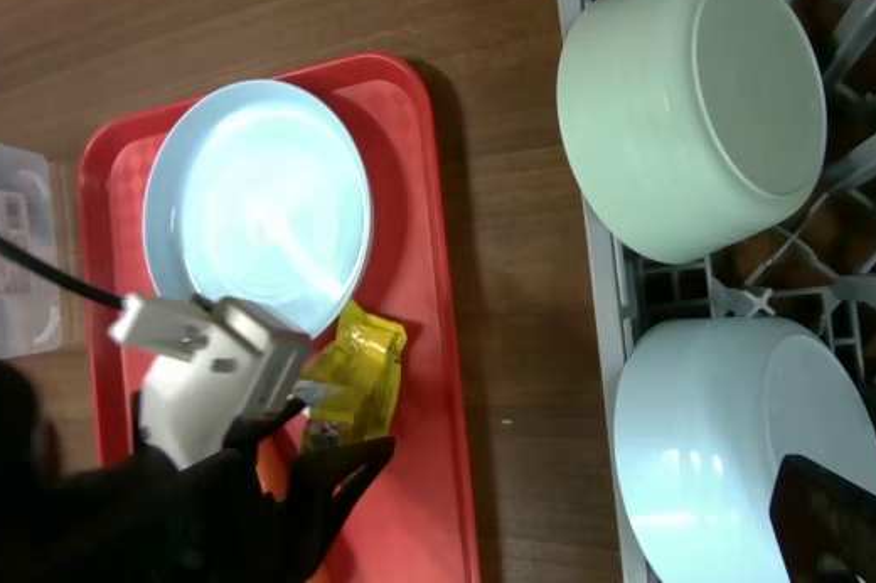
Between the red tray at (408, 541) and the light blue plate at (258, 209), the end effector is closest to the red tray.
